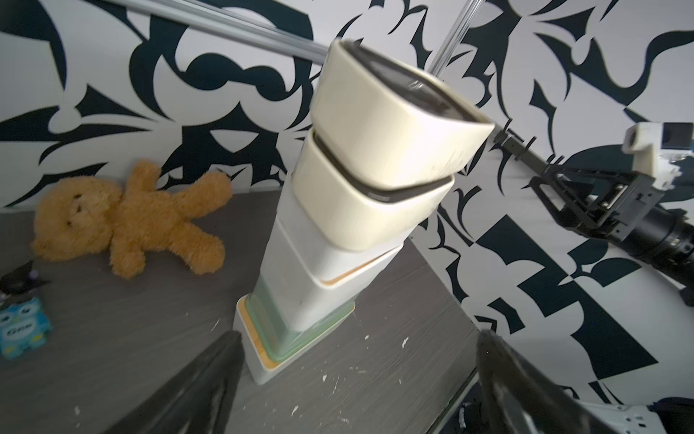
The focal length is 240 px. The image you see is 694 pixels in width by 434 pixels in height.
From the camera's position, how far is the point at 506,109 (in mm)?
721

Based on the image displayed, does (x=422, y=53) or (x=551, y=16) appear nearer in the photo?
(x=551, y=16)

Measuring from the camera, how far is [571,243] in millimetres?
640

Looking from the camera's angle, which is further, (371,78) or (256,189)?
(256,189)

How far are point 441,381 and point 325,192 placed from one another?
0.627 meters

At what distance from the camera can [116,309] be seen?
430 millimetres

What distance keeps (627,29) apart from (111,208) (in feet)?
3.648

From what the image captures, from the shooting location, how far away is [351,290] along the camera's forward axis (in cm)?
35.6

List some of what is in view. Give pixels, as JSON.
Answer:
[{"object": "blue tissue pack", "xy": [22, 331]}]

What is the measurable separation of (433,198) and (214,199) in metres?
0.459

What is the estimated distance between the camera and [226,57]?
1.647 feet

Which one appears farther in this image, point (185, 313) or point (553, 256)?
point (553, 256)

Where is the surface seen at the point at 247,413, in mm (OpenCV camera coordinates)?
(-182, 328, 414)

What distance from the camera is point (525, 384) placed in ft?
0.227

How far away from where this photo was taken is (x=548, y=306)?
2.277ft

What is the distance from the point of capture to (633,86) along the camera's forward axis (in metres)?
0.532

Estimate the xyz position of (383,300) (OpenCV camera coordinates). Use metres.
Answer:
(0.084, 0.244, 0.694)

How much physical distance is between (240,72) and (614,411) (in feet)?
2.994
